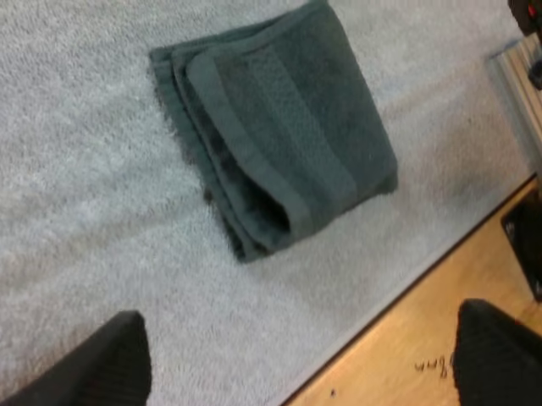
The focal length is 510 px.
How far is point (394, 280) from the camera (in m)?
0.394
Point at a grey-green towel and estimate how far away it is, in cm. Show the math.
Pixel: (268, 101)
Edge pixels: (238, 30), (322, 227)
Span in the image = sqrt((322 - 238)**2 + (227 - 30)**2) = 214 px
Physical span ~ 14.8 cm
Distance from the camera = focal length * physical span / span in the image = 510 * 14.8 / 214 = 35.3 cm
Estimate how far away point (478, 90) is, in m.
0.502
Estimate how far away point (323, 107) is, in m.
0.358
